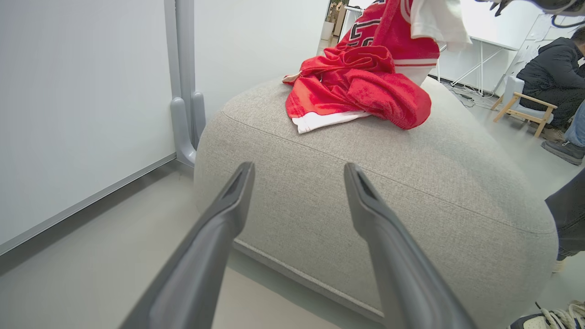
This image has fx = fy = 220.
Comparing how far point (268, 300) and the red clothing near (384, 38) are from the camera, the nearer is the red clothing near (384, 38).
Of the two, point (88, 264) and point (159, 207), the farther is point (159, 207).
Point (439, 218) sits 266 mm from the camera.
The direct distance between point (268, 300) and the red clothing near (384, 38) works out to 514 mm.
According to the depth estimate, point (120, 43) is 402 mm from the camera.
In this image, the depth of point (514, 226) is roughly 257 mm.
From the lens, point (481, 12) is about 2758 mm away.
